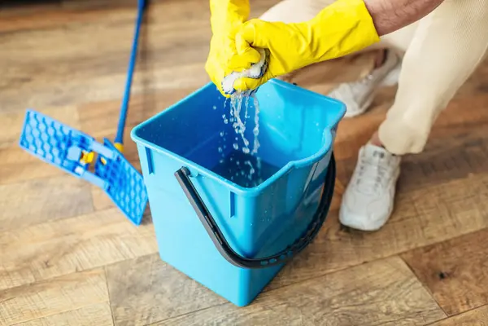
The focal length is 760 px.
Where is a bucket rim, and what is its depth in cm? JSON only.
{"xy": [231, 183], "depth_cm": 116.3}
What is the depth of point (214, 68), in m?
1.261
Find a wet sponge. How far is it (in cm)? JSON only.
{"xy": [246, 73], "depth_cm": 120.8}
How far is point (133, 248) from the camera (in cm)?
145.9
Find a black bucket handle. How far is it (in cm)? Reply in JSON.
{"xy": [266, 260], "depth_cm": 126.3}
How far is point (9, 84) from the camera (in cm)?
194.7
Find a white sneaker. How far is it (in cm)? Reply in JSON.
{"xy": [370, 189], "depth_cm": 152.5}
